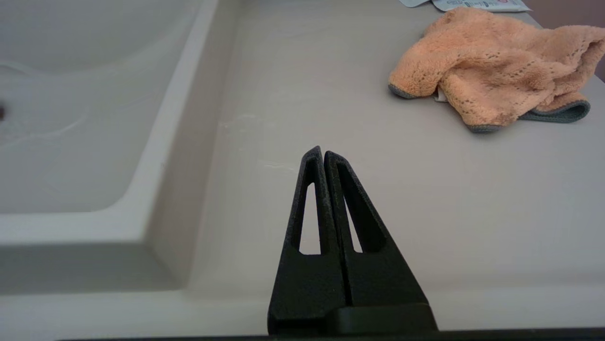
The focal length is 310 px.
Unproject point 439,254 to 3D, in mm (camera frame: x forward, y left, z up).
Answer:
(189, -85, -51)

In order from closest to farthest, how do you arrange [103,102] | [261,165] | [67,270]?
[67,270] < [261,165] < [103,102]

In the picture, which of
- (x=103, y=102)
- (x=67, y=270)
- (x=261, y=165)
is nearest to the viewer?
(x=67, y=270)

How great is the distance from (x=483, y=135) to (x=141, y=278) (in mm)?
267

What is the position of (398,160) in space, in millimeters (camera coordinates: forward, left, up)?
(235, -72, 9)

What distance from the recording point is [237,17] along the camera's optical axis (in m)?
0.36

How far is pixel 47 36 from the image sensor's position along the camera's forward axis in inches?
13.40

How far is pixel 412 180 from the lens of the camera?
0.733 ft

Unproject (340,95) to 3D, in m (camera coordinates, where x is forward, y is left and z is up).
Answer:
(0.274, -0.032, 0.068)

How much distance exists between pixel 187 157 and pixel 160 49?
20.8 centimetres

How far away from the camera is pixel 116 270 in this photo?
6.02 inches

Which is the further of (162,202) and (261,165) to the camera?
(261,165)

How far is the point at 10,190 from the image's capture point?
245 mm

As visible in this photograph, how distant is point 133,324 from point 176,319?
2.3cm

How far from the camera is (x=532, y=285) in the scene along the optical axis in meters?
0.18

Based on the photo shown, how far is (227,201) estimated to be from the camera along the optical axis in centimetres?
21.0

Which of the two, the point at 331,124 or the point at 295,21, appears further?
the point at 295,21

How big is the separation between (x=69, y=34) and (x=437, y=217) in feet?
1.37

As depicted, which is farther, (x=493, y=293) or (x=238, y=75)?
(x=238, y=75)

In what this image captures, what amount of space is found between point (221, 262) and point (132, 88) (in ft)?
0.79

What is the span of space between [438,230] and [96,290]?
0.21 meters

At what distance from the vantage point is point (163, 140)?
0.17 meters

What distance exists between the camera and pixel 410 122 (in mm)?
259
